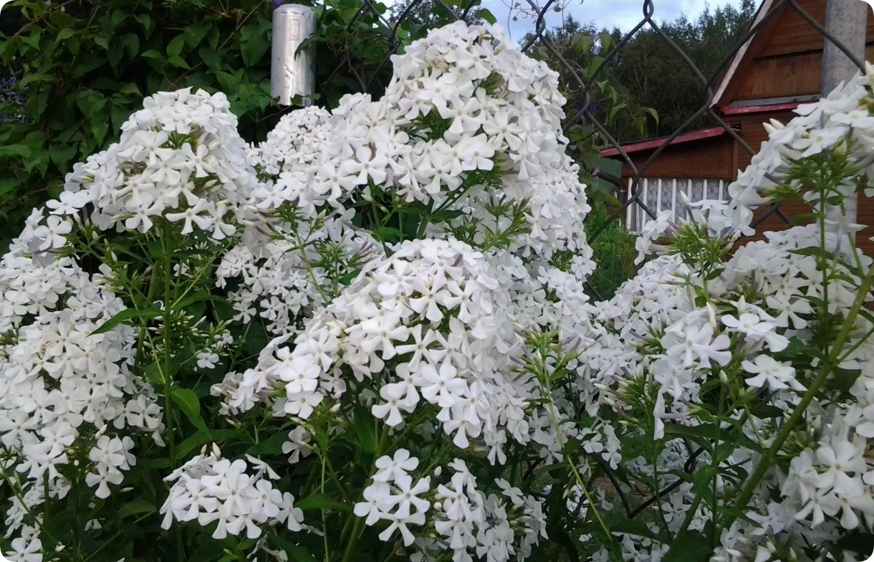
line length pixel (500, 72) to pixel (237, 16) (centimeters): 56.8
viewer distance to pixel (74, 127) (centimeters): 138.9
the phlox flower cluster at (167, 170) depth (centimeters): 93.7
measured depth of pixel (500, 72) (centimeters): 93.1
real distance pixel (290, 196) to the phlox flower cluster at (167, 170) (centimeters): 11.0
pixel (237, 16) depth estimate (centimeters): 137.8
